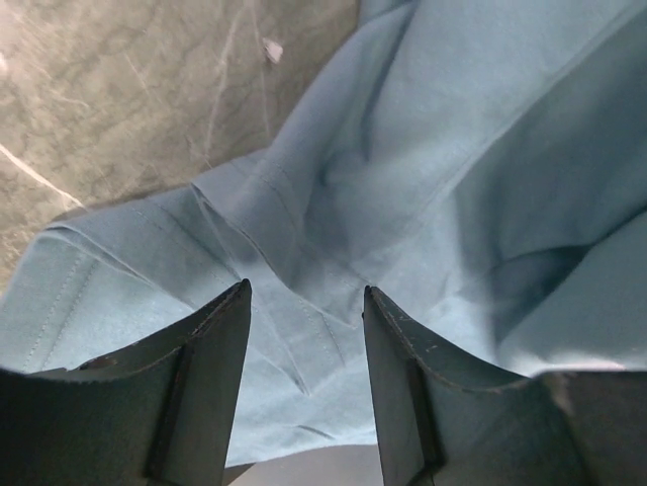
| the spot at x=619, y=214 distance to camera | 0.166 m |
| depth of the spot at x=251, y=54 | 0.139 m |
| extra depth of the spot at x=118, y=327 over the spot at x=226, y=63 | 0.026 m |
